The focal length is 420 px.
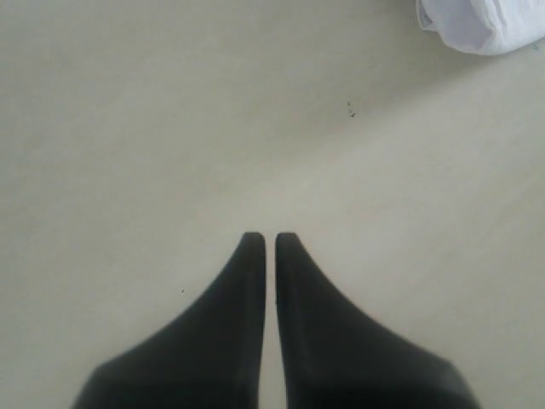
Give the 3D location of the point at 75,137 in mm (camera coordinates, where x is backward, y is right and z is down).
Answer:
(-285, -132, -32)

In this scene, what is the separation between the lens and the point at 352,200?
1.042 ft

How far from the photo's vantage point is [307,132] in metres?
0.32

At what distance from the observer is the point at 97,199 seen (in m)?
0.28

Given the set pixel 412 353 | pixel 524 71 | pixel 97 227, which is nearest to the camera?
pixel 412 353

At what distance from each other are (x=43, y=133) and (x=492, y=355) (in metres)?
0.37

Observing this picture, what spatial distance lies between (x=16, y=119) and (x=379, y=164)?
0.26m

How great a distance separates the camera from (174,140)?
297mm

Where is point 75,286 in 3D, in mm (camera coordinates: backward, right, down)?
(-279, -129, 67)

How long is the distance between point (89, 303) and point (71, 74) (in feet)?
0.51

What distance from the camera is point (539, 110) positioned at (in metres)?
0.35

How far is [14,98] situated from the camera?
28.0cm

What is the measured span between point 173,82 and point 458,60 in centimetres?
22.6

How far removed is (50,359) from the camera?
274 mm

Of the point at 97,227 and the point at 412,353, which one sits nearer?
the point at 412,353

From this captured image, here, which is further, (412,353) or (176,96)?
(176,96)

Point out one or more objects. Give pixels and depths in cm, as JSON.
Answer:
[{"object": "T-shirt", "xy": [477, 20], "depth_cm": 31.1}]

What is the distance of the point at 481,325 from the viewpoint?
329 mm
